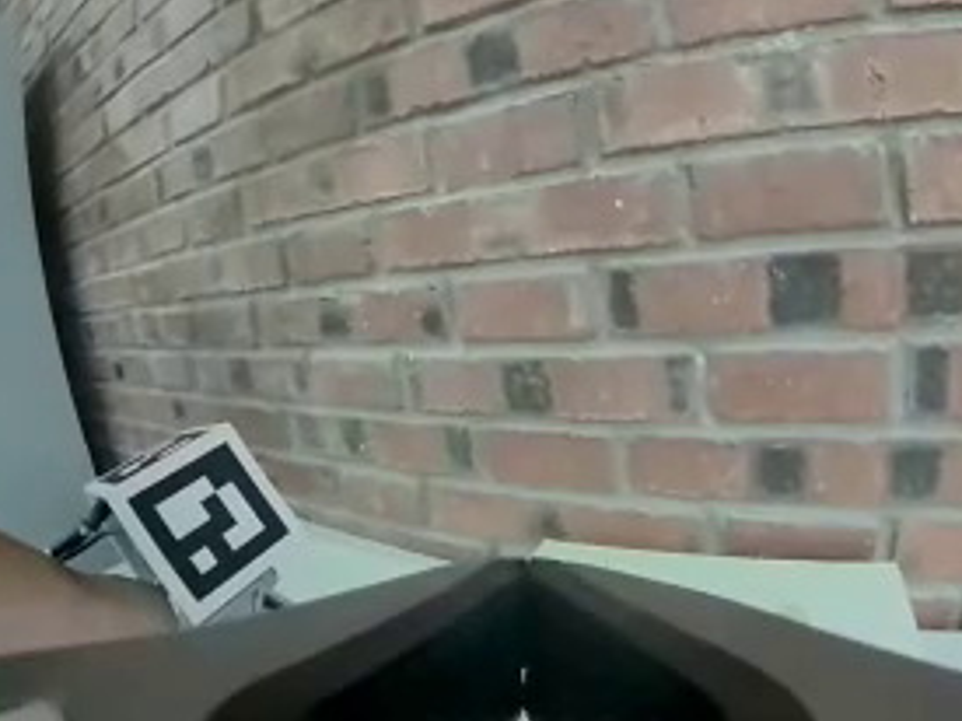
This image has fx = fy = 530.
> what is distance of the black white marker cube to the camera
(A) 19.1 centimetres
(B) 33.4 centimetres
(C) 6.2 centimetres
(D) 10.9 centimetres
(A)
